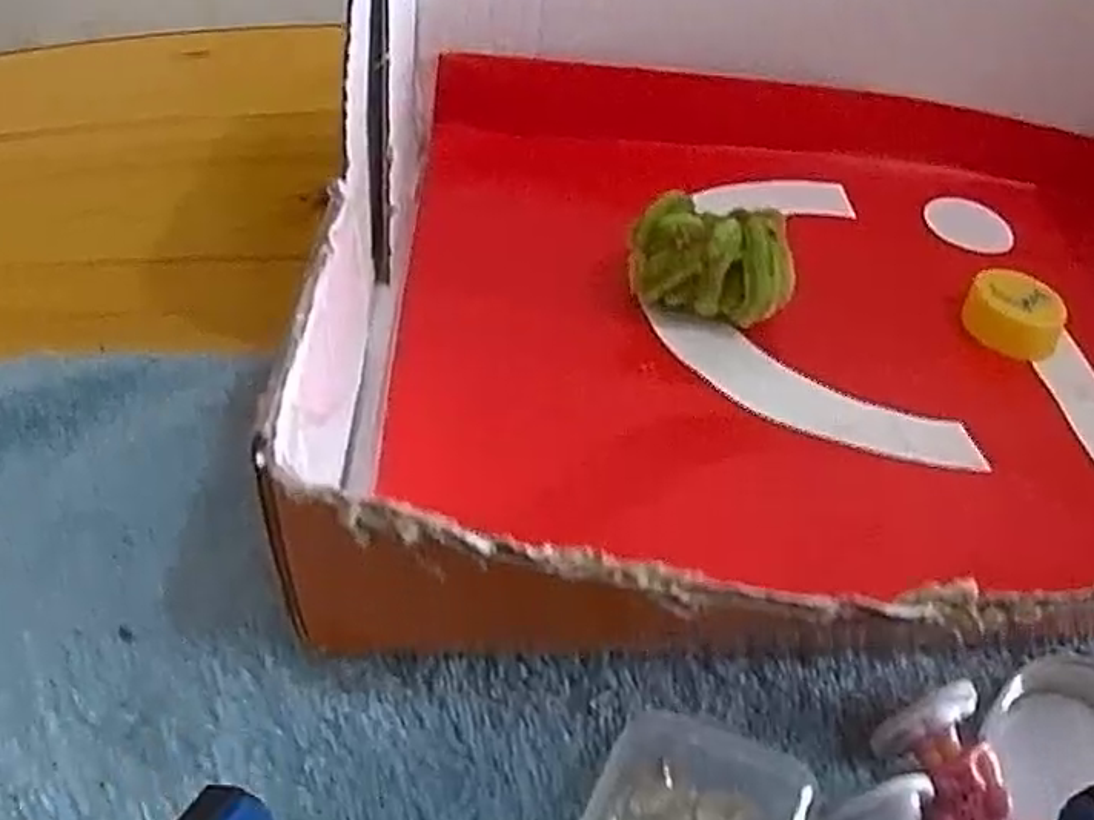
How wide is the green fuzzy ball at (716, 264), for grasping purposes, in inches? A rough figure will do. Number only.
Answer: 1
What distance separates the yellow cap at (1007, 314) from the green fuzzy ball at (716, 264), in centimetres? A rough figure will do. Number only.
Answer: 9
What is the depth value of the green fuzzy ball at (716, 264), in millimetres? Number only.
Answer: 214
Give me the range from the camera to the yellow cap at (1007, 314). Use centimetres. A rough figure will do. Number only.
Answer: 24
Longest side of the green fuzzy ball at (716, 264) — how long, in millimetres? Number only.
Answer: 40
